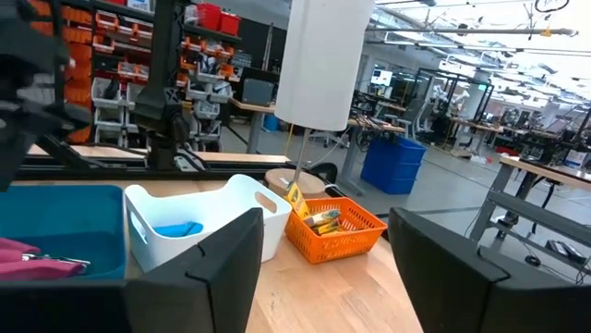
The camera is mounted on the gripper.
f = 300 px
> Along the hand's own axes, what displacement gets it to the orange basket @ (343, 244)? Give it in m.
Right by 0.06 meters / down by 0.22 meters / forward by 0.29 meters
